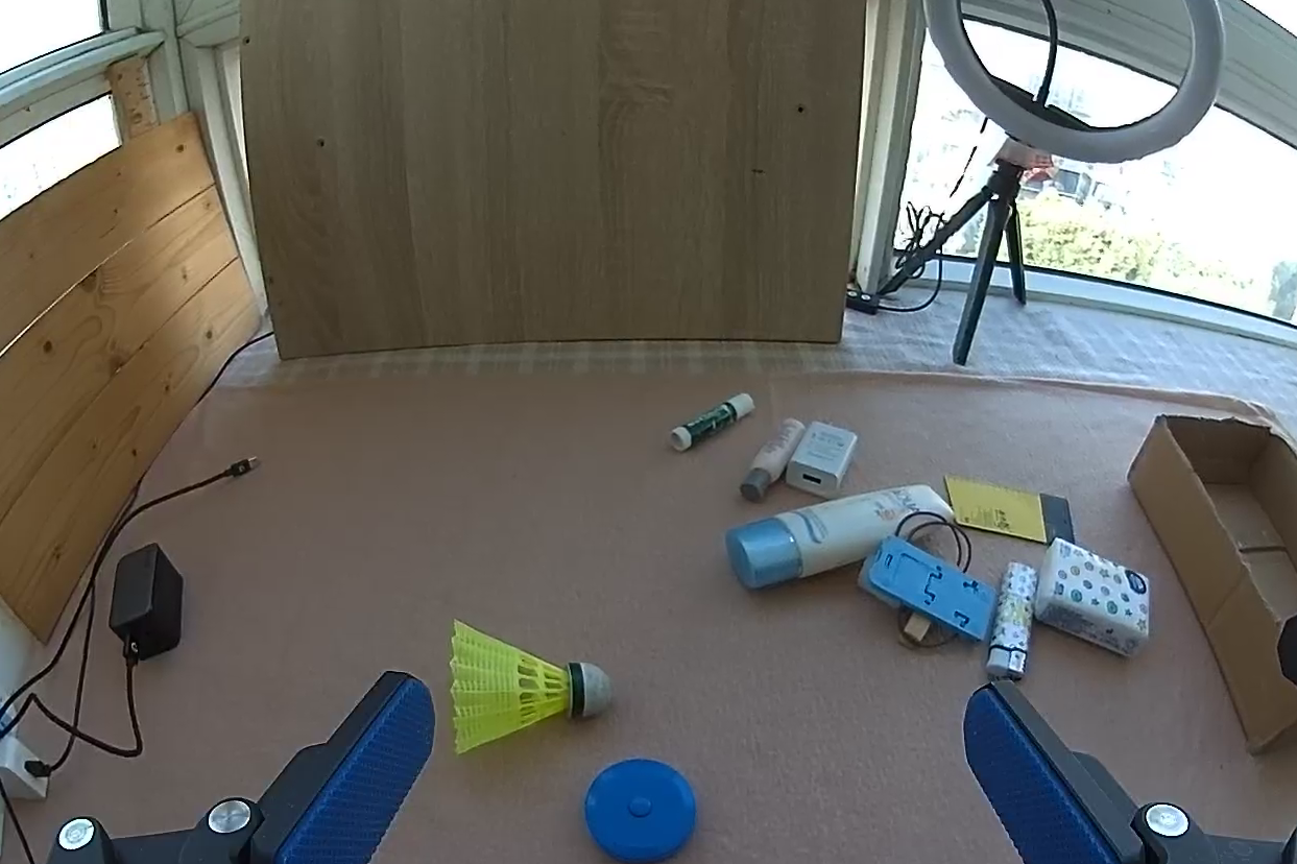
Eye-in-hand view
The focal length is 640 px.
Input: Looking at this photo, is the yellow shuttlecock or the cardboard box near column 1245, row 519 farther from where the picture was taken? Use a full sentence.
Output: Of the yellow shuttlecock and the cardboard box near column 1245, row 519, the more remote from the camera is the cardboard box.
Input: The sunscreen tube near column 821, row 537 width in meters? Use a full sentence.
Output: The true width of the sunscreen tube near column 821, row 537 is 0.038 meters.
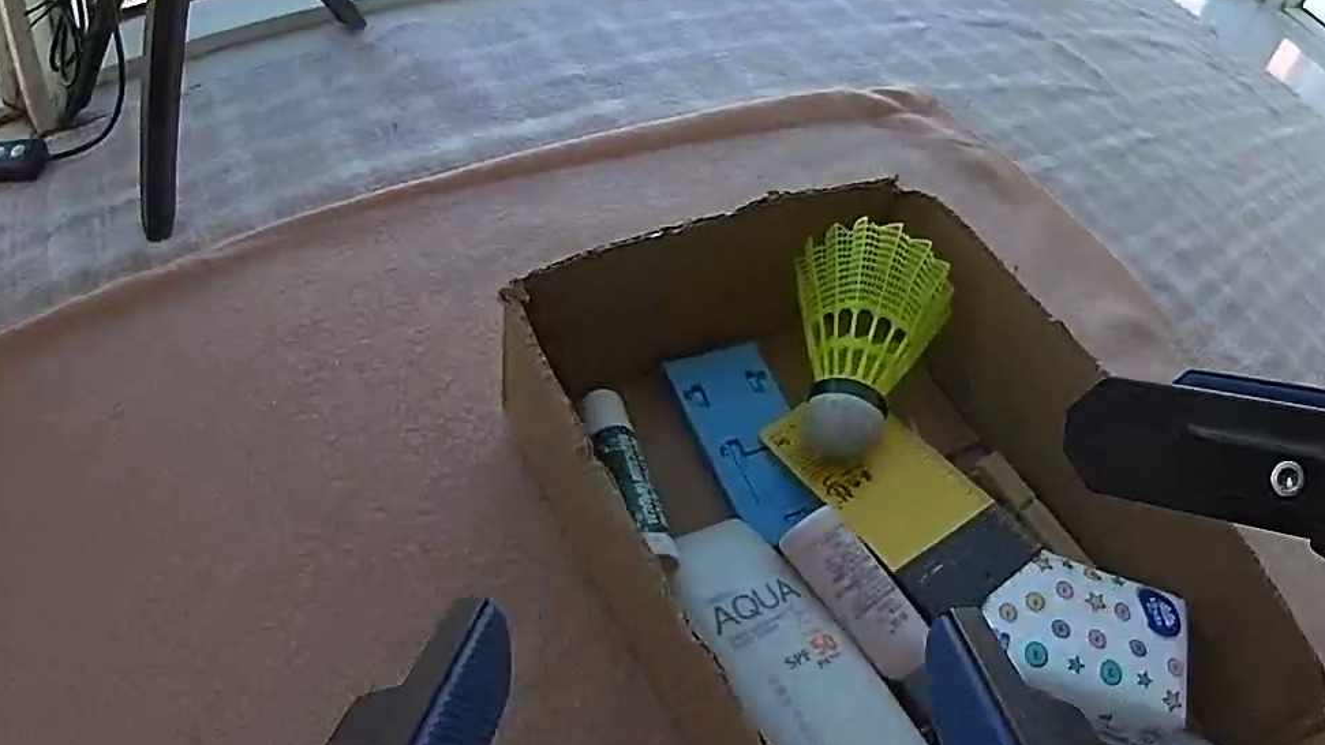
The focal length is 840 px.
Input: The shuttlecock width in meters? Use a full sentence.
Output: The true width of the shuttlecock is 0.044 meters.
